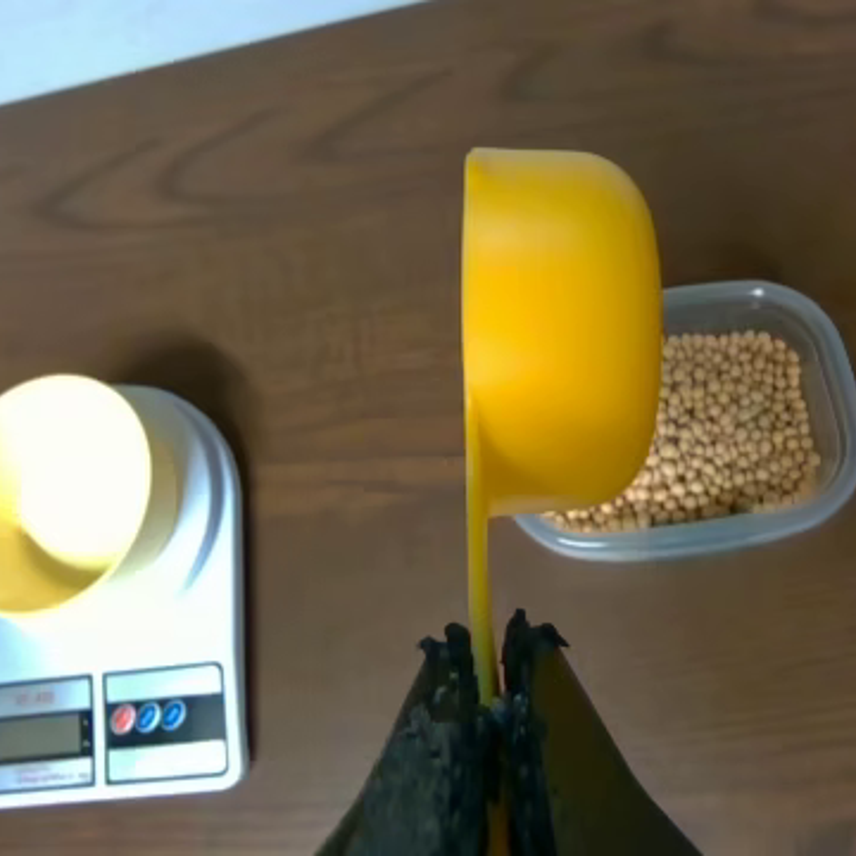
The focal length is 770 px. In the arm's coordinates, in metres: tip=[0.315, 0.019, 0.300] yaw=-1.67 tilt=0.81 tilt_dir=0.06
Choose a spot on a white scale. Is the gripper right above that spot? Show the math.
White scale: pixel (105, 688)
Where the gripper would land: (568, 717)
Error right in the image ~ -0.239 m
Error up in the image ~ 0.011 m
Image right, in the arm's axes = (cos(yaw), sin(yaw)) = (cos(-1.67), sin(-1.67)) = (-0.099, -0.995)
Image up, in the arm's axes = (-sin(yaw), cos(yaw)) = (0.995, -0.099)
Move = error right * image right + error up * image up = -0.239 * (-0.099, -0.995) + 0.011 * (0.995, -0.099) = (0.035, 0.237) m
New position = tip + move = (0.315, 0.019) + (0.035, 0.237) = (0.350, 0.256) m
Distance to move = sqrt(0.035**2 + 0.237**2) = 0.240 m
Lined up (within 0.02 m)? 0.240 >= 0.02, so no
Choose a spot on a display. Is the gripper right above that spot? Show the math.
Display: pixel (36, 735)
Where the gripper would land: (568, 717)
Error right in the image ~ -0.277 m
Error up in the image ~ -0.013 m
Image right, in the arm's axes = (cos(yaw), sin(yaw)) = (cos(-1.67), sin(-1.67)) = (-0.099, -0.995)
Image up, in the arm's axes = (-sin(yaw), cos(yaw)) = (0.995, -0.099)
Move = error right * image right + error up * image up = -0.277 * (-0.099, -0.995) + (-0.013) * (0.995, -0.099) = (0.014, 0.277) m
New position = tip + move = (0.315, 0.019) + (0.014, 0.277) = (0.329, 0.296) m
Distance to move = sqrt(0.014**2 + 0.277**2) = 0.277 m
Lined up (within 0.02 m)? 0.277 >= 0.02, so no
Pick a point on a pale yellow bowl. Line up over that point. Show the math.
Pale yellow bowl: pixel (58, 476)
Where the gripper would land: (568, 717)
Error right in the image ~ -0.269 m
Error up in the image ~ 0.119 m
Image right, in the arm's axes = (cos(yaw), sin(yaw)) = (cos(-1.67), sin(-1.67)) = (-0.099, -0.995)
Image up, in the arm's axes = (-sin(yaw), cos(yaw)) = (0.995, -0.099)
Move = error right * image right + error up * image up = -0.269 * (-0.099, -0.995) + 0.119 * (0.995, -0.099) = (0.145, 0.256) m
New position = tip + move = (0.315, 0.019) + (0.145, 0.256) = (0.460, 0.275) m
Distance to move = sqrt(0.145**2 + 0.256**2) = 0.294 m
Already lined up (within 0.02 m)? 0.294 >= 0.02, so no
